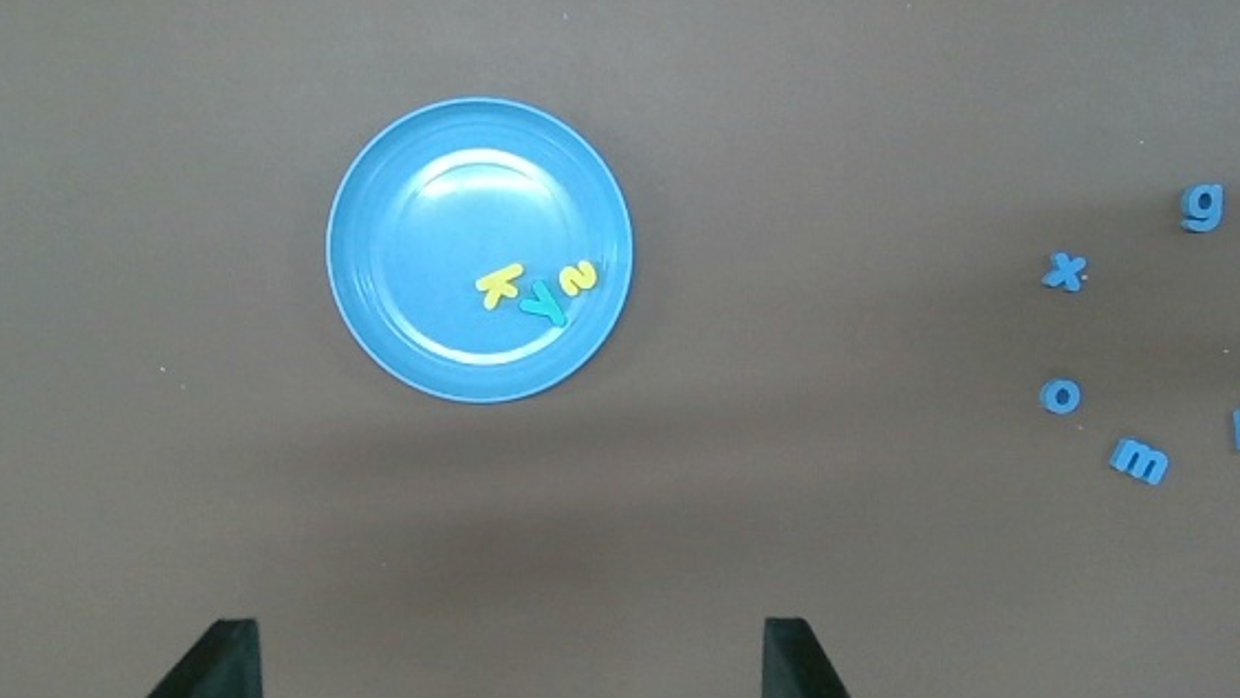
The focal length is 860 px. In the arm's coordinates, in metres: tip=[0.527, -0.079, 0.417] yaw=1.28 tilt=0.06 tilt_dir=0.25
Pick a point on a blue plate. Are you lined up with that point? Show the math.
Blue plate: at (481, 249)
Going straight down, the gripper lands at: (535, 323)
Error right in the image ≈ -0.036 m
Error up in the image ≈ 0.051 m
Image right, in the arm's axes = (cos(yaw), sin(yaw)) = (cos(1.28), sin(1.28)) = (0.287, 0.958)
Image up, in the arm's axes = (-sin(yaw), cos(yaw)) = (-0.958, 0.287)
Move = error right × image right + error up × image up = -0.036 × (0.287, 0.958) + 0.051 × (-0.958, 0.287) = (-0.059, -0.020) m
Goal = tip + move = (0.527, -0.079) + (-0.059, -0.020) = (0.468, -0.099) m
Distance to move = √((-0.059)² + (-0.020)²) = 0.062 m
Lined up (within 0.02 m)? 0.062 ≥ 0.02, so no
